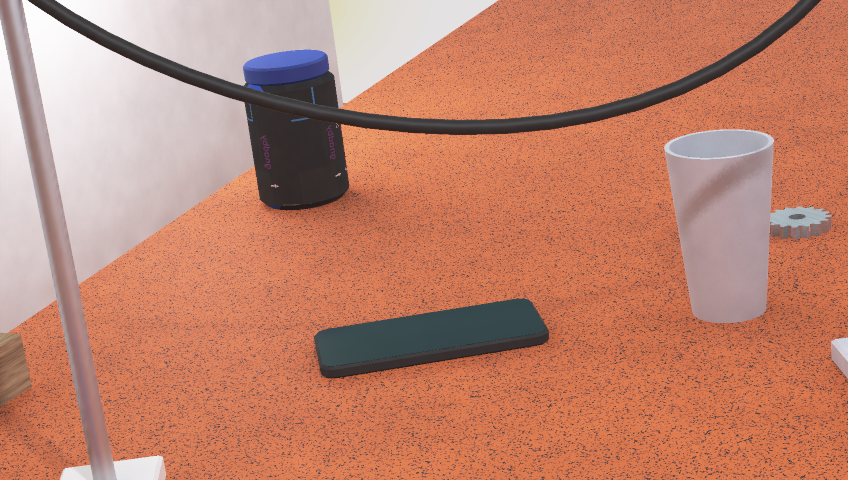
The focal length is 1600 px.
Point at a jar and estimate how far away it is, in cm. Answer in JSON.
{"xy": [294, 143], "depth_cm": 133.9}
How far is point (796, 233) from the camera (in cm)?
114.1
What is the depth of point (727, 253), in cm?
99.0
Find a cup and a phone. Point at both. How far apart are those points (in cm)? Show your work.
Cup: at (723, 219), depth: about 98.1 cm
Phone: at (429, 338), depth: about 102.3 cm
Offset in the image plane: about 19.5 cm
Depth offset = 102.3 - 98.1 = 4.2 cm
Straight-line distance = sqrt(offset in the image plane^2 + depth offset^2) = sqrt(19.5^2 + 4.2^2) = 19.9 cm
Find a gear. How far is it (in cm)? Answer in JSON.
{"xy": [799, 222], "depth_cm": 114.9}
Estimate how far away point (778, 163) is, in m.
1.33
